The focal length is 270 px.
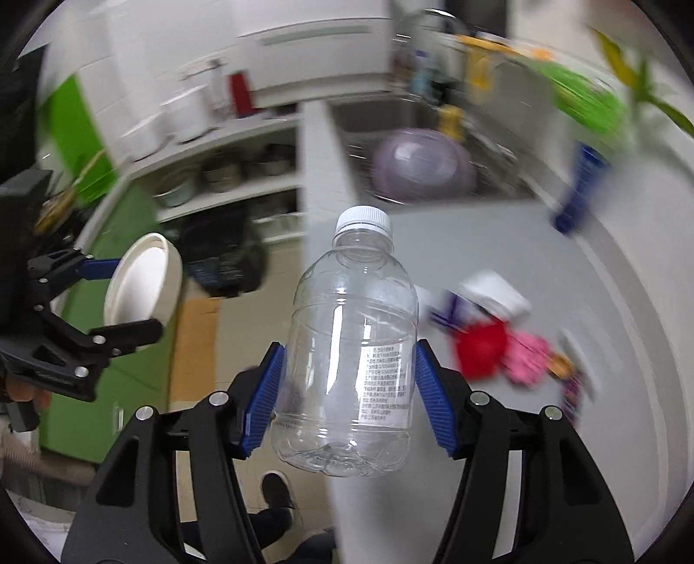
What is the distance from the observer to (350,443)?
0.086m

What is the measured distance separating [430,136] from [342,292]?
47.3 centimetres

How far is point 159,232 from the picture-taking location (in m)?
1.203

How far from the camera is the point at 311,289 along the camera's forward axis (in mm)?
121

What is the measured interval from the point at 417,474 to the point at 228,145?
156.7 cm

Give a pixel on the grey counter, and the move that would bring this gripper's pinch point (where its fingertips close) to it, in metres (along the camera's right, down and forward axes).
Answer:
(414,499), offset (0.065, 0.179, 0.063)

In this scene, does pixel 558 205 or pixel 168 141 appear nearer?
pixel 558 205

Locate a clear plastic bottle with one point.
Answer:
[351, 352]

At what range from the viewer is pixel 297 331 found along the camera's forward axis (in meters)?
0.116

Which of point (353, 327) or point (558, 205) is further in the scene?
point (558, 205)

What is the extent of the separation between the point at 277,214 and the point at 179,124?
73.5 centimetres

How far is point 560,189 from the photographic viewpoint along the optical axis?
40.8cm

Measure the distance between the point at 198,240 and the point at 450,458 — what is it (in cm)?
129.7

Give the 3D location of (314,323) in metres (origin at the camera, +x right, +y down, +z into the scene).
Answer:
(-0.014, 0.018, 0.112)

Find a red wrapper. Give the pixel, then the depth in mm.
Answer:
[482, 349], 231 mm

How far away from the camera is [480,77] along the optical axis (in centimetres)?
35.2

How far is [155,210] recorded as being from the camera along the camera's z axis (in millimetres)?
1158

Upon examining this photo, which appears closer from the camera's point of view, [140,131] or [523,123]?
[523,123]

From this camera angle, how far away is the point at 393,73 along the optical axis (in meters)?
0.840

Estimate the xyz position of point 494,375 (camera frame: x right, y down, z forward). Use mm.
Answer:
(170, 109, 260)
